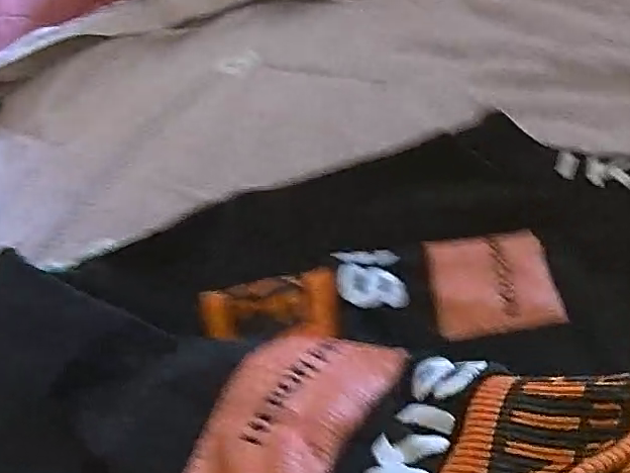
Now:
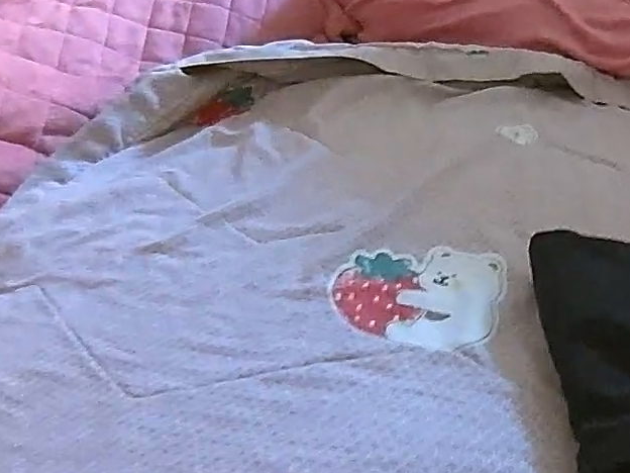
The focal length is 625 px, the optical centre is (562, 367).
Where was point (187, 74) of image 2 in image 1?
out of view
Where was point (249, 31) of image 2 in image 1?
[17, 30]
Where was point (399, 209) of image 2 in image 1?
[80, 203]
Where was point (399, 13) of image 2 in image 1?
out of view
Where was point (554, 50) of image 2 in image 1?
out of view
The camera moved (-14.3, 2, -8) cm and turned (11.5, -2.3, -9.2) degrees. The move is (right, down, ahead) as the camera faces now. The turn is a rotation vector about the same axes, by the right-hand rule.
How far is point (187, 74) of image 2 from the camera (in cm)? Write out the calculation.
In image 1: out of view, so can't triangulate
Estimated depth ≈ 40.9 cm
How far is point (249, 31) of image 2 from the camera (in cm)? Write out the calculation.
In image 1: (17, 30)
Lens distortion: too large to triangulate
Estimated depth ≈ 54.2 cm
